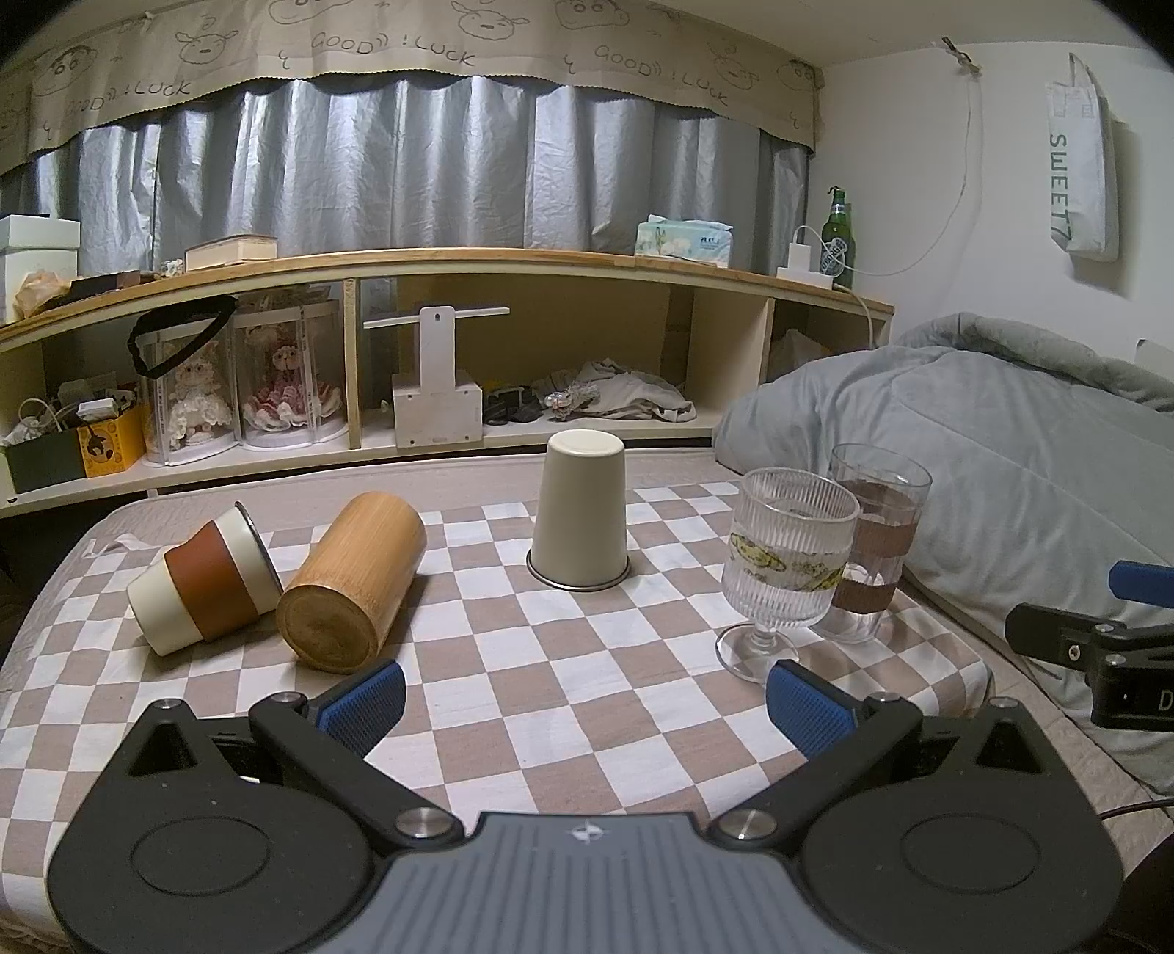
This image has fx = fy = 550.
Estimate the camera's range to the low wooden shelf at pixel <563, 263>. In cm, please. 71.0
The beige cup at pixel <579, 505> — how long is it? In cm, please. 12.0
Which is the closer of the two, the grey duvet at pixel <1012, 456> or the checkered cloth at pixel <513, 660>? checkered cloth
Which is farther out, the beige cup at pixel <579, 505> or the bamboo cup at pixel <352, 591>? beige cup
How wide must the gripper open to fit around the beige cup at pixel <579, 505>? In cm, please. 6.5
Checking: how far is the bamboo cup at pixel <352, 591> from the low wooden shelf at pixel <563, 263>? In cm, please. 60.2
